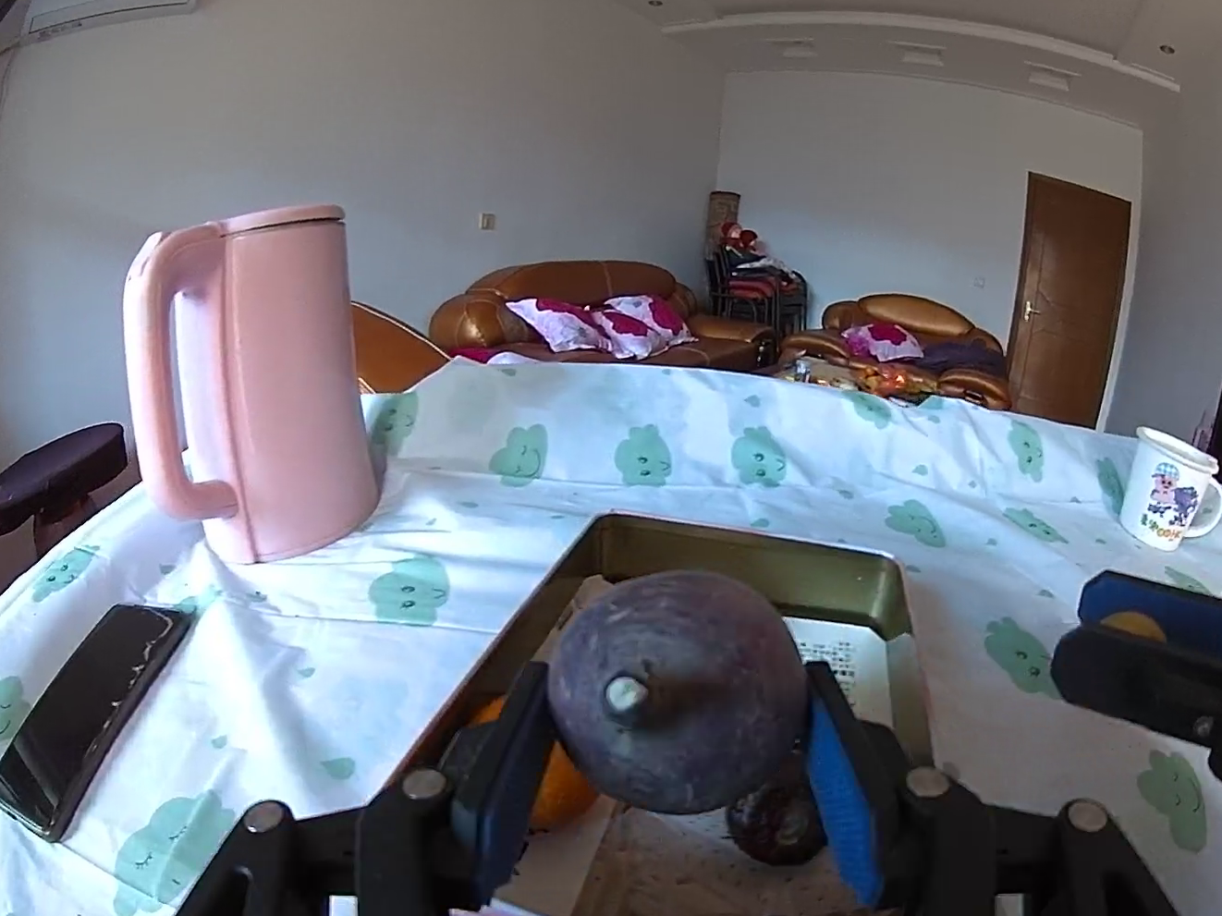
Should a person facing the camera turn right to look at the white mug?
no
Moving rightward in the image from the small orange at (565, 794), is the gripper heading away from or toward the white mug?
toward
If a sensor reports each object's distance from the lens in meters, which reading would be higher, the white mug or the dark round fruit at (678, 702)?
the white mug
Taking image rows numbered from the top, is the row of the white mug minus the row of the small orange at (565, 794) positive or negative?
negative
